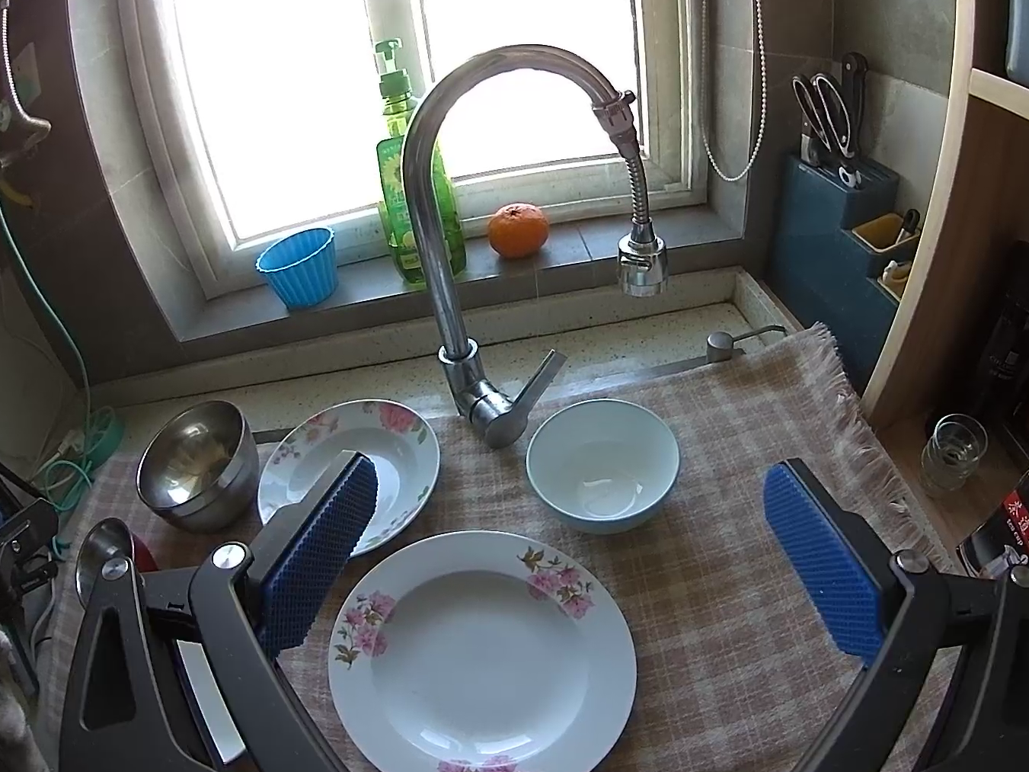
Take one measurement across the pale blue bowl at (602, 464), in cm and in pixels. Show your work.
Real size ≈ 10.8 cm
Edges: (554, 513), (653, 413)
Apparent size = √((653 − 554)² + (513 − 413)²) = 141 px
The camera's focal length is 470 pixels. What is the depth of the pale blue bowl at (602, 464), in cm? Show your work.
Depth = focal length × real size / apparent size = 470 × 10.8 / 141 = 36.0 cm
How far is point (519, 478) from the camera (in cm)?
38.4
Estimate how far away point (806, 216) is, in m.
0.478
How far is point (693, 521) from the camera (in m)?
0.338
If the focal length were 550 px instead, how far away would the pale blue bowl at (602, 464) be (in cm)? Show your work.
Depth = focal length × real size / apparent size = 550 × 10.8 / 141 = 42.1 cm
